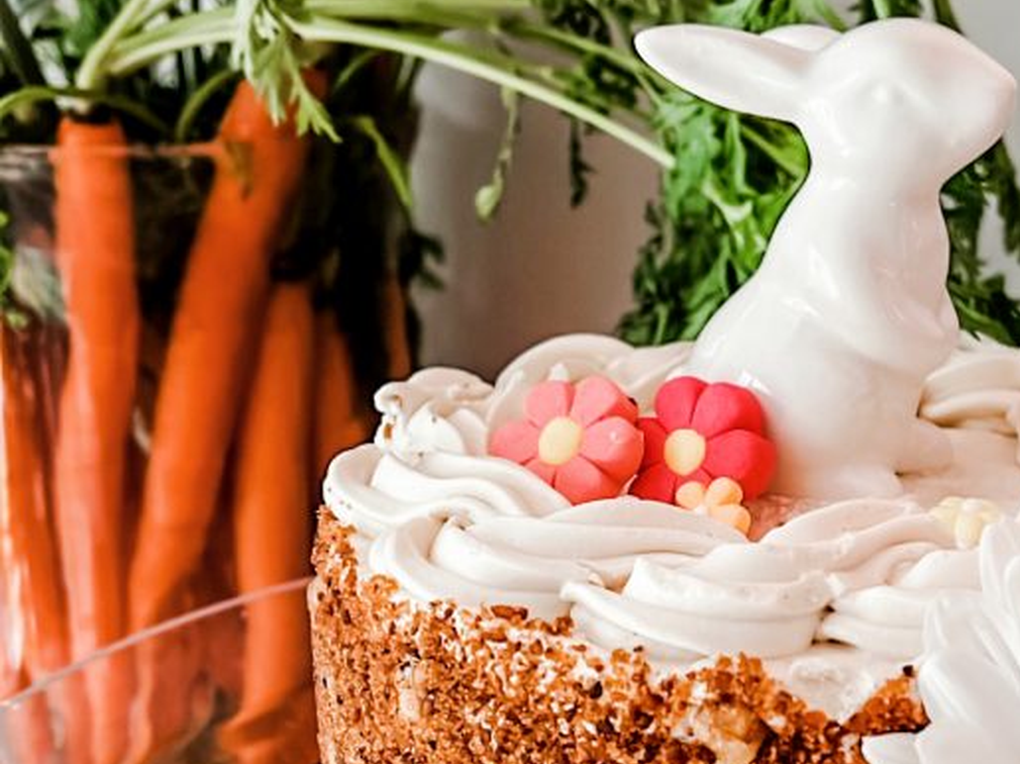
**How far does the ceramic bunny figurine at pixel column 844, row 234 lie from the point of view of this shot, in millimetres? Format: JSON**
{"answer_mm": 488}

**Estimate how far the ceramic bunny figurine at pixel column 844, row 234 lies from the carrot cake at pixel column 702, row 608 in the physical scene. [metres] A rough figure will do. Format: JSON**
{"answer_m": 0.07}

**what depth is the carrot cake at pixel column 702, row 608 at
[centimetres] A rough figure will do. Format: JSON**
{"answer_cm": 45}

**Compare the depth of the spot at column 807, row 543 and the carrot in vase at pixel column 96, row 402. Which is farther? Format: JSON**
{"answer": "carrot in vase at pixel column 96, row 402"}

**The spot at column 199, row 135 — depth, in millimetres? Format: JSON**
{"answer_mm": 636}

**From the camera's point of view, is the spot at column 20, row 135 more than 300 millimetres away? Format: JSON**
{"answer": true}

